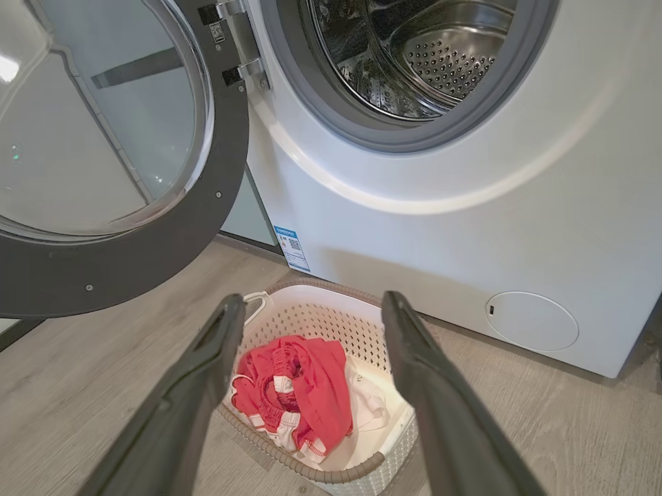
Find the clothes and give the pixel. Answer 'none' if you can't see it.
(296,386)
Point to a blue sticker. Answer 'none' if you can't see it.
(291,246)
Can you tell if pixel (164,329) is closer to the camera than pixel (286,370)?
no
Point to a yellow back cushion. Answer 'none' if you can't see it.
none
